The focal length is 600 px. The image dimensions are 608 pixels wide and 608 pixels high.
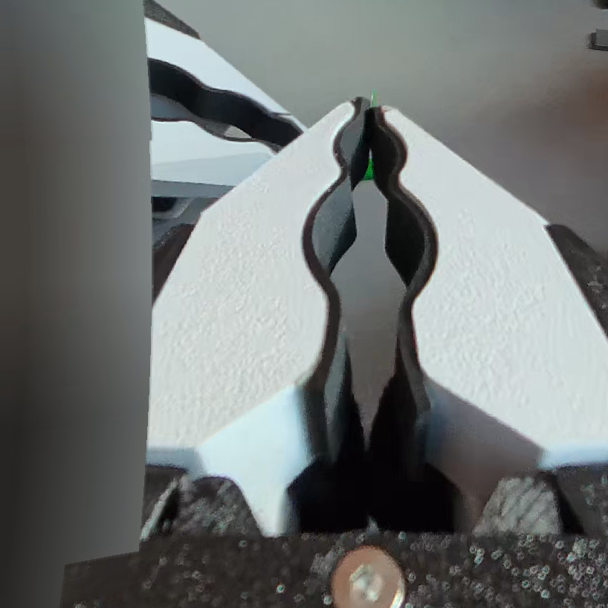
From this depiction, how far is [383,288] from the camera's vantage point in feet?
0.71

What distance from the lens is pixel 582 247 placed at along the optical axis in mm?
87

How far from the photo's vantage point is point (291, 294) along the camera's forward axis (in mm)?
85

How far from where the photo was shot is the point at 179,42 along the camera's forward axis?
0.21m

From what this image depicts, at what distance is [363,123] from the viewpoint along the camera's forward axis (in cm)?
12.2

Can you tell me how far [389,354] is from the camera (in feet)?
0.66

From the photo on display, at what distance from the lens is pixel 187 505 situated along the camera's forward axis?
0.07 metres

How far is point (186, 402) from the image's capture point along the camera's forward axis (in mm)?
75

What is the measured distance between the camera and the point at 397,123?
116mm
